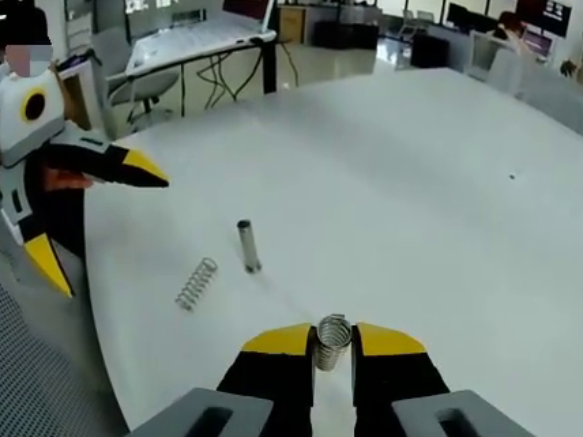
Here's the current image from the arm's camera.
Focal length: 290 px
Looking at this photo, what's the depth of pixel <510, 97>?
=> ~74.9 centimetres
As seen in the photo, which lies farther from the camera: pixel <496, 131> or the spring located at <333, 341>?
=> pixel <496, 131>
Say the depth of pixel <399, 296>.
=> ~24.3 centimetres
how much further is pixel <375, 7> than pixel <504, 264> from the cam
=> ~371.7 centimetres
How far is pixel <433, 17> from me, looking through this camera?
=> ~369.5 centimetres
So how far away from us is pixel <399, 21> in this picture?
=> ~411.5 centimetres
